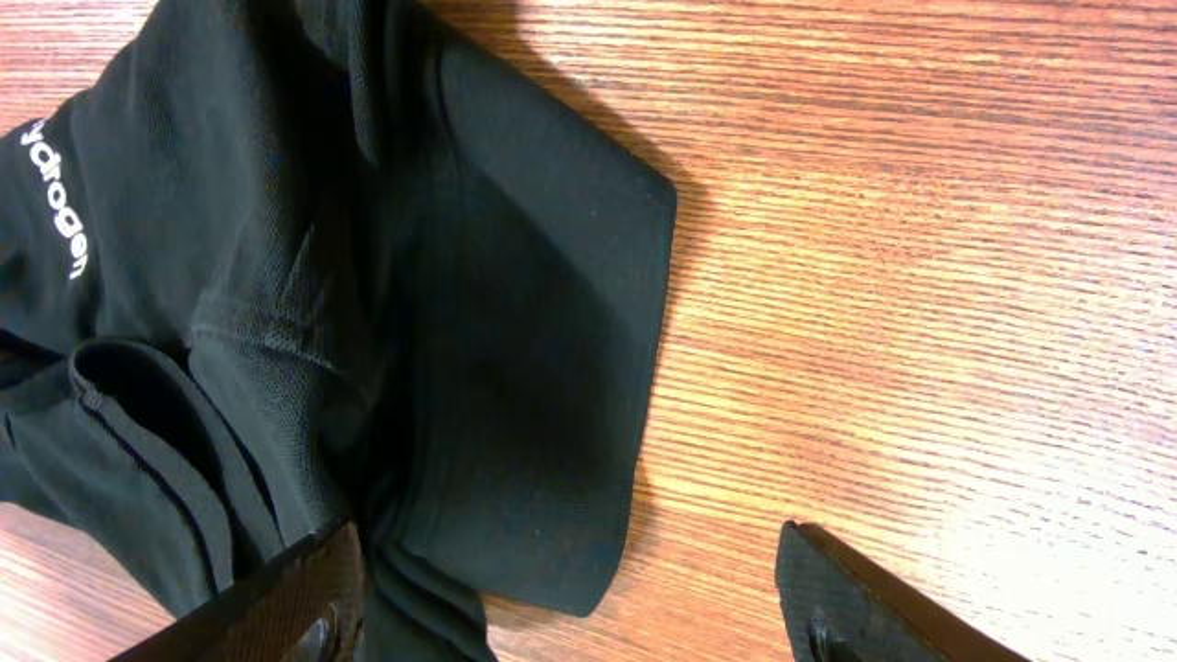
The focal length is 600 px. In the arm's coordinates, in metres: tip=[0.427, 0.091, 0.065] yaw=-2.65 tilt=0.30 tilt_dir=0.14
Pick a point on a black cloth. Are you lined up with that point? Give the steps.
Black cloth: pixel (337, 241)
Where the gripper would land: (660, 374)
Offset right in the image ≈ -0.075 m
Offset up in the image ≈ 0.037 m
Image right, in the arm's axes = (cos(yaw), sin(yaw)) = (cos(-2.65), sin(-2.65)) = (-0.882, -0.472)
Image up, in the arm's axes = (-sin(yaw), cos(yaw)) = (0.472, -0.882)
Move = offset right × image right + offset up × image up = -0.075 × (-0.882, -0.472) + 0.037 × (0.472, -0.882) = (0.084, 0.003) m
New position = tip + move = (0.427, 0.091) + (0.084, 0.003) = (0.511, 0.094) m
Distance to move = √(0.084² + 0.003²) = 0.084 m
Lined up (within 0.02 m)? 0.084 ≥ 0.02, so no
